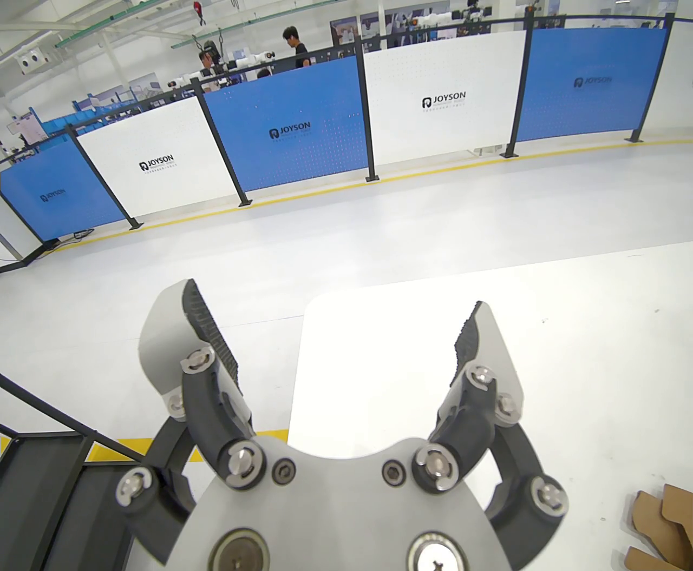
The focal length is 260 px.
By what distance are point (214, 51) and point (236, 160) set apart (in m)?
2.88

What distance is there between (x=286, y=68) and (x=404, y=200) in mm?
1593

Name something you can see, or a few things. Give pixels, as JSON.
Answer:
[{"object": "carton", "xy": [656, 532]}]

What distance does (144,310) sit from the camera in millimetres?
1758

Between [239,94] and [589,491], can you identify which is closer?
[589,491]

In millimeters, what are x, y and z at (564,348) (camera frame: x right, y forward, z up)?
(318, 347, -78)

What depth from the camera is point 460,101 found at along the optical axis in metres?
2.31

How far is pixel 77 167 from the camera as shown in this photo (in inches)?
99.42

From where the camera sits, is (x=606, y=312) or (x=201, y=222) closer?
(x=606, y=312)

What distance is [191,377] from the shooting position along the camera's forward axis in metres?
0.09

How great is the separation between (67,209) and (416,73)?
399.9cm

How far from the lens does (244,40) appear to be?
3.96 meters

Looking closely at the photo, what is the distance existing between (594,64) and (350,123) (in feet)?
7.57

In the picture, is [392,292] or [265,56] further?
[265,56]

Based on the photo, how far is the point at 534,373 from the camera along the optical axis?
0.33m

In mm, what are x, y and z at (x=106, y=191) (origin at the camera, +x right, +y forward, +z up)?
(-2560, 2720, 1125)

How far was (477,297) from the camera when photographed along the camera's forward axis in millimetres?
443

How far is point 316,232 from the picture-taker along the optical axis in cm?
212.1
